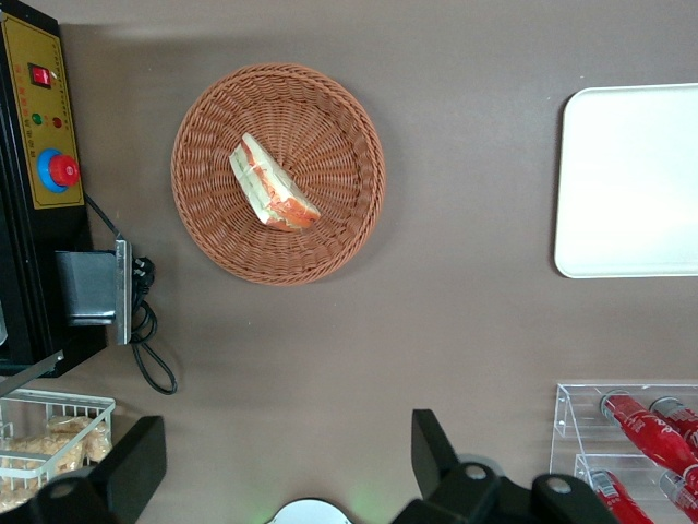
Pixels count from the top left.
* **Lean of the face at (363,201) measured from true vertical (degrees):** 36 deg
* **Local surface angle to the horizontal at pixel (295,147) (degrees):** 2 deg
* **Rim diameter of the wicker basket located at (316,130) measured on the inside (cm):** 27.3 cm
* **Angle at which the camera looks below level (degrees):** 78 deg
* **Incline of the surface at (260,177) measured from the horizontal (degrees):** 41 deg
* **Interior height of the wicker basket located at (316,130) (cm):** 4.2 cm
